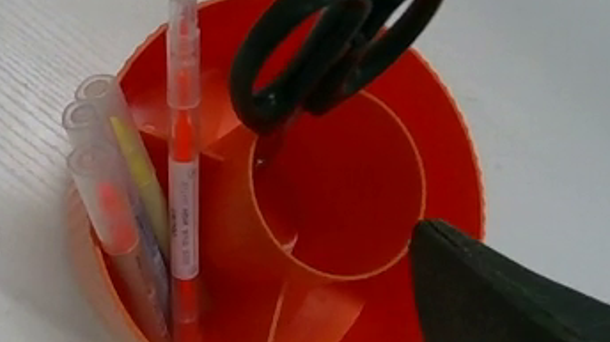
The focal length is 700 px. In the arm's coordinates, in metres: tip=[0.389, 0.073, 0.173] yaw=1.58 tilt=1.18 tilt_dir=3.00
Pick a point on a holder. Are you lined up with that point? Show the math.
Holder: pixel (311, 326)
Going straight down, the gripper lands at: (126, 262)
Gap right in the image ≈ 0.099 m
Gap up in the image ≈ -0.017 m
Image right, in the arm's axes = (cos(yaw), sin(yaw)) = (cos(1.58), sin(1.58)) = (-0.009, 1.000)
Image up, in the arm's axes = (-sin(yaw), cos(yaw)) = (-1.000, -0.009)
Move = gap right · image right + gap up · image up = 0.099 · (-0.009, 1.000) + (-0.017) · (-1.000, -0.009) = (0.016, 0.099) m
Goal = tip + move = (0.389, 0.073) + (0.016, 0.099) = (0.405, 0.172) m
Distance to move = √(0.016² + 0.099²) = 0.100 m
Lined up (within 0.02 m)? 0.100 ≥ 0.02, so no
